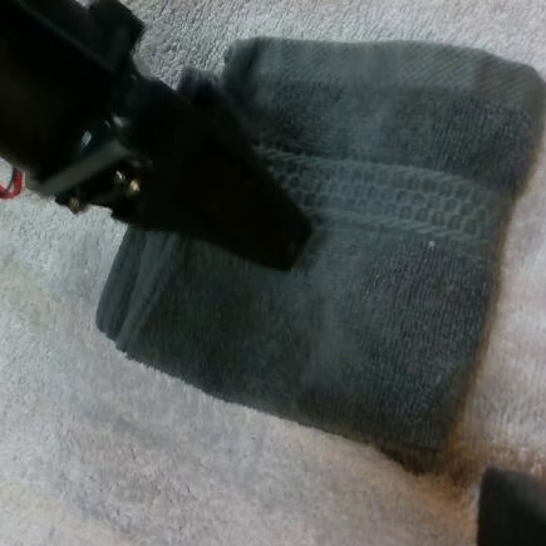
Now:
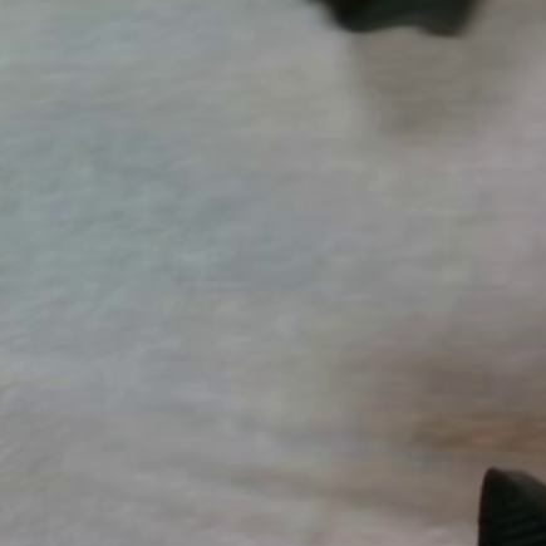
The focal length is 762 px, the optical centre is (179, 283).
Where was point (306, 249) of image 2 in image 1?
out of view
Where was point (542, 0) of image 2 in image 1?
out of view
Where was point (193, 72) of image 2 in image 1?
out of view
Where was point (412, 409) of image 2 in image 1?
out of view
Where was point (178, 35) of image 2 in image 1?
out of view
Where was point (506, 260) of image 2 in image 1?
out of view
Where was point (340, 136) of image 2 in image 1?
out of view
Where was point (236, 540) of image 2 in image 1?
out of view
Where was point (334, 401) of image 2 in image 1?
out of view
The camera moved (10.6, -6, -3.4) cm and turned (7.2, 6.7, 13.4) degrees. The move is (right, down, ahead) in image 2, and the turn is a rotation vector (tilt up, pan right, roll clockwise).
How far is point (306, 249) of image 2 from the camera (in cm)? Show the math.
Same point in image 1: out of view, so can't triangulate
Depth ≈ 31.8 cm
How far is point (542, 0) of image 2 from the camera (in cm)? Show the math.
Same point in image 1: out of view, so can't triangulate
Depth ≈ 29.8 cm
